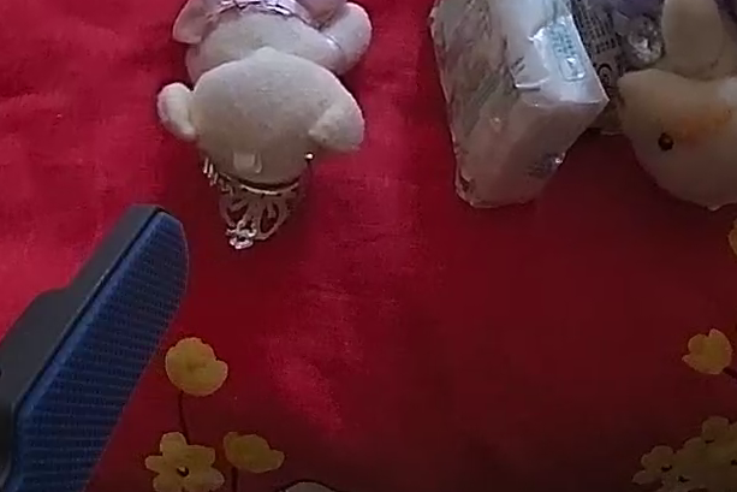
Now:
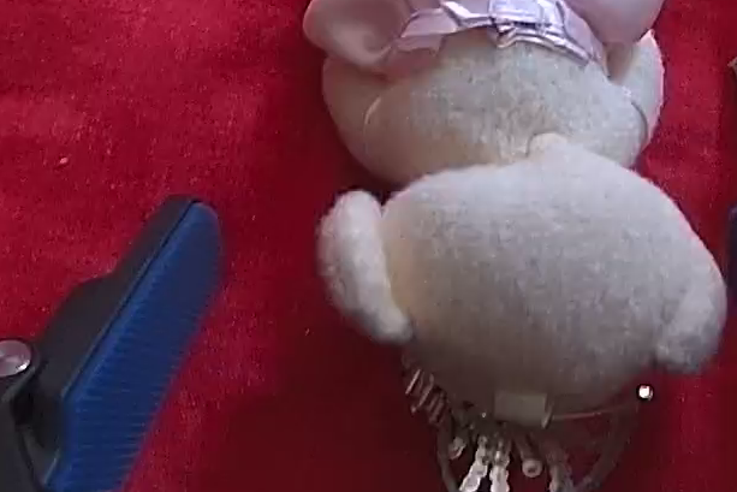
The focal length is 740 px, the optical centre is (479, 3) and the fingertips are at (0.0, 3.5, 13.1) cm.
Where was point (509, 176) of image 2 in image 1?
[237, 62]
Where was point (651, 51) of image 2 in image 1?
[358, 17]
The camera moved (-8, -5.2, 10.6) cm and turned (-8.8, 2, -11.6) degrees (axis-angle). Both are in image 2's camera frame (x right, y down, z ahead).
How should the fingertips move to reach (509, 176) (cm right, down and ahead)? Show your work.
Match in image 1: (237, 62)
Lens distortion: small
Without the rotation = (237, 62) rotated by (8.8, -2, 11.6) degrees = (211, -105)
Parallax in x = 211 - 509 = -298 px
Pixels from centre = 211 - 479 = -268 px
Depth = (focal length * move right - pixels from centre * move ahead) / parallax = (740 * (-8) - (-268) * 10.6) / (-298) = (-5920 - (-2840.8)) / (-298) = -3079.2 / (-298) = 10.3 cm
Right of the camera = (x - centre x) * depth / focal length = (509 - 479) * 10.3 / 740 = 0.4 cm
Down from the camera = (y - centre y) * depth / focal length = (176 - 3) * 10.3 / 740 = 2.4 cm
Offset = (right, down, depth) - fingertips = (0.4, 2.4, 10.3) - (0.0, 3.5, 13.1) = (0.4, -1.1, -2.8) cm
Between the fingers? maybe
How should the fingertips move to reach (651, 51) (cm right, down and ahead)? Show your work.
Match in image 1: (358, 17)
Lens distortion: small
Without the rotation = (358, 17) rotated by (8.8, -2, 11.6) degrees = (341, -125)
Parallax in x = 341 - 651 = -310 px
Pixels from centre = 341 - 479 = -138 px
Depth = (focal length * move right - pixels from centre * move ahead) / parallax = (740 * (-8) - (-138) * 10.6) / (-310) = (-5920 - (-1462.8)) / (-310) = -4457.2 / (-310) = 14.4 cm
Right of the camera = (x - centre x) * depth / focal length = (651 - 479) * 14.4 / 740 = 3.3 cm
Down from the camera = (y - centre y) * depth / focal length = (51 - 3) * 14.4 / 740 = 0.9 cm
Offset = (right, down, depth) - fingertips = (3.3, 0.9, 14.4) - (0.0, 3.5, 13.1) = (3.3, -2.6, 1.3) cm
Between the fingers? no
